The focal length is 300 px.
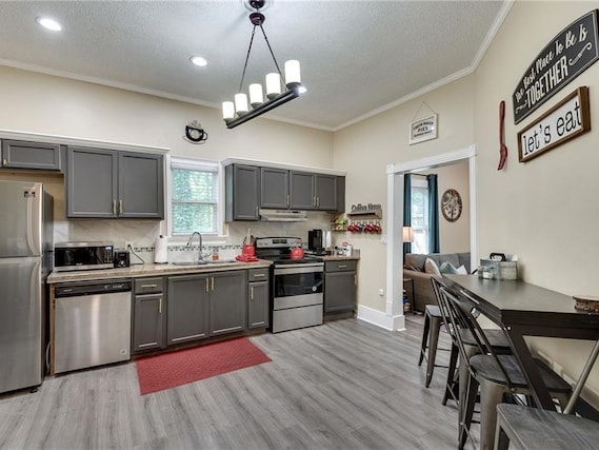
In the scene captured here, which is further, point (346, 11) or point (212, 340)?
point (212, 340)

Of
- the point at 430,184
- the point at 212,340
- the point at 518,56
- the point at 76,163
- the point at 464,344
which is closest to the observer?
the point at 464,344

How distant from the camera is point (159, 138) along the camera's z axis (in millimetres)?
3849

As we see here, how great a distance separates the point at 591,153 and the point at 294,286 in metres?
3.23

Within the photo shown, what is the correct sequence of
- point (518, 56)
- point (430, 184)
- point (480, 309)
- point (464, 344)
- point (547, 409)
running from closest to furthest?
point (547, 409), point (480, 309), point (464, 344), point (518, 56), point (430, 184)

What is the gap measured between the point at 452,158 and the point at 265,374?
3.09 meters

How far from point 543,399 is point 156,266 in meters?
3.48

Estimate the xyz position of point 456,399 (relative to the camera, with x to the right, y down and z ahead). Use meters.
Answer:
(1.09, 1.22, 2.17)

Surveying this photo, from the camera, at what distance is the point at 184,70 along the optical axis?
3.31 m

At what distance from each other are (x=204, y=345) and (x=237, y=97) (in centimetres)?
276

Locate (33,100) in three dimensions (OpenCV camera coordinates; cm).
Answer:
(-288, -134, 314)

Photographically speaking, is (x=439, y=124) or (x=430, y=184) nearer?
(x=439, y=124)

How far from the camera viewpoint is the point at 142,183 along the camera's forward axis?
3420mm

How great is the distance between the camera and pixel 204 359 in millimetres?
3164

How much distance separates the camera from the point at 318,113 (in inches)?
184

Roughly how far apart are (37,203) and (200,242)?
180cm

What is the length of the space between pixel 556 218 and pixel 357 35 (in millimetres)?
2171

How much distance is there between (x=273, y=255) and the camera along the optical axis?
14.9 ft

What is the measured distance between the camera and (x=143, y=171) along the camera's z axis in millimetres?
3421

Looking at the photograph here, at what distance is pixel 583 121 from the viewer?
61.8 inches

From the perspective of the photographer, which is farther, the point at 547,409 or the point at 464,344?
the point at 464,344

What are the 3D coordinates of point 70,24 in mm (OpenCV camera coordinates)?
(-1976, -1718, 2510)

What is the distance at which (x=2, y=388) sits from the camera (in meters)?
2.38
